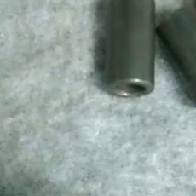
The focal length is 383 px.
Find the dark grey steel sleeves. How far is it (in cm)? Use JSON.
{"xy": [129, 42], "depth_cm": 13.3}
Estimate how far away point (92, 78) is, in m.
0.143
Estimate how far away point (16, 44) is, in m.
0.145
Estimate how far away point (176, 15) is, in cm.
13.7
